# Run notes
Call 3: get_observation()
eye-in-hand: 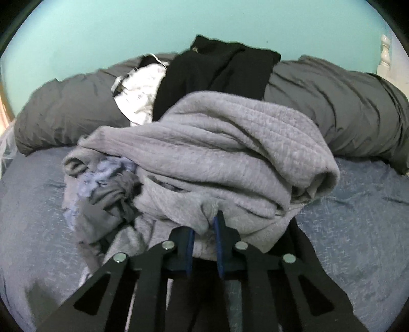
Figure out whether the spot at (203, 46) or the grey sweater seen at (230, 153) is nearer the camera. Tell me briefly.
the grey sweater seen at (230, 153)
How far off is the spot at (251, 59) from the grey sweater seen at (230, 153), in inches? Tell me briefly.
approx 12.0 in
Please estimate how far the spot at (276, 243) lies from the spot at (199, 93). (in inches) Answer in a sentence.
They're about 8.6 in apart.
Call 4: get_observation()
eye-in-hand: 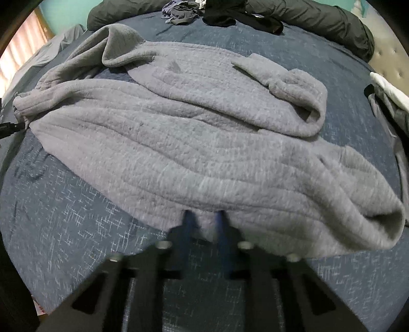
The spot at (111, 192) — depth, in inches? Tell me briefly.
Roughly 5.0 in from the viewpoint.
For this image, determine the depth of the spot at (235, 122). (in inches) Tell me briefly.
Around 6.1 in.
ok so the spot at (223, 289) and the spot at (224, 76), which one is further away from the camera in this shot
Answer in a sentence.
The spot at (224, 76), it's more distant.
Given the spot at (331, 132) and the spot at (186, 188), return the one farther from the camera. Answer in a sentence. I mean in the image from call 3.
The spot at (331, 132) is deeper.
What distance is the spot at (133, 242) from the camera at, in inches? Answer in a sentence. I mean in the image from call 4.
It's about 4.7 in away.
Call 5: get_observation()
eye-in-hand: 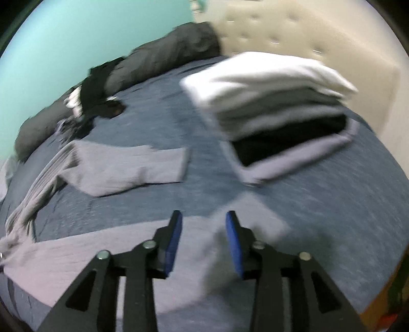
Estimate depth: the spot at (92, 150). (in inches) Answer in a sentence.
The spot at (92, 150) sits about 14.1 in away.
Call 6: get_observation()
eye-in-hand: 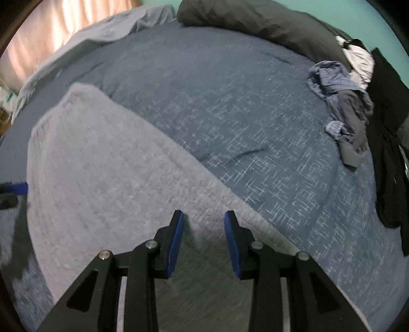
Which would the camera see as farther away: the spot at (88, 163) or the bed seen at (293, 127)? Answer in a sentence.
That's the bed seen at (293, 127).
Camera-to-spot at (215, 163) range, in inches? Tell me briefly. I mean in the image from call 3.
6.4 in from the camera.
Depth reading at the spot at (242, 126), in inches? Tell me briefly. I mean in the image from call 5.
Roughly 7.2 in from the viewpoint.
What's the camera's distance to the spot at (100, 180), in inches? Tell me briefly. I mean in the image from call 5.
Depth: 11.8 in.
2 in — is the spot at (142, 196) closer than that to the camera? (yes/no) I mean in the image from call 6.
no
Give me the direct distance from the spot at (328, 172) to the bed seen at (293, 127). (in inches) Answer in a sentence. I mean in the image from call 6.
That's roughly 3.0 in.
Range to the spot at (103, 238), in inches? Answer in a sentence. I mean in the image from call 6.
It's roughly 4.5 in from the lens.
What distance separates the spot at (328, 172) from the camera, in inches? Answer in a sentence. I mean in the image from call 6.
The camera is 6.1 in from the spot at (328, 172).
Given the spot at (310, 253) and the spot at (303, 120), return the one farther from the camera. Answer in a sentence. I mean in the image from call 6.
I'd go with the spot at (303, 120).
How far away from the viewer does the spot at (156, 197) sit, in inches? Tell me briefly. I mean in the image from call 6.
Roughly 5.2 in from the viewpoint.
